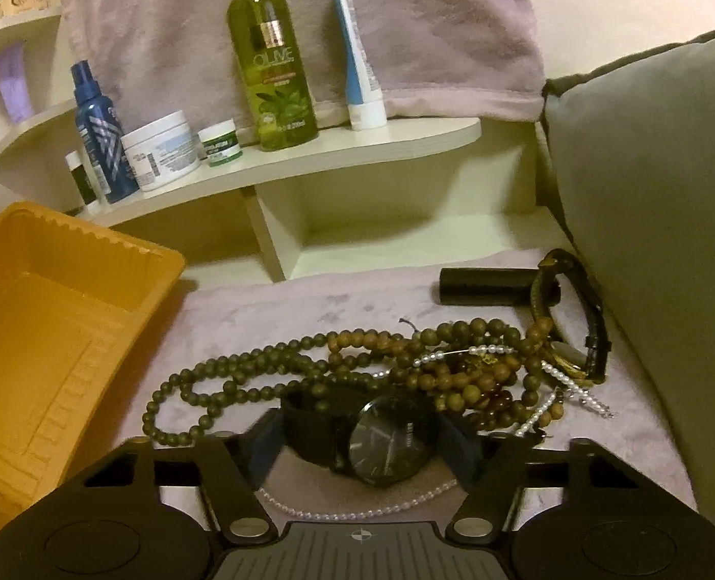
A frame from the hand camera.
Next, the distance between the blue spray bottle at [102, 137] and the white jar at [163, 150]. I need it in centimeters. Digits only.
7.9
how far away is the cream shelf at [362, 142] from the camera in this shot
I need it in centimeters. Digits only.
24.3
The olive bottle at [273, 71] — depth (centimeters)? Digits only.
24.1
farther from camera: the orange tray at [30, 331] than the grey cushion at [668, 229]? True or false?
true
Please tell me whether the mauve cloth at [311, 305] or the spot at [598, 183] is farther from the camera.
mauve cloth at [311, 305]
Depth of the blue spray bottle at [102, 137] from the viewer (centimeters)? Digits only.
27.8
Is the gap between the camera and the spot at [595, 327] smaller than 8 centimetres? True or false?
false
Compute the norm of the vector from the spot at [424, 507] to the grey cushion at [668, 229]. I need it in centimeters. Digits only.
16.8
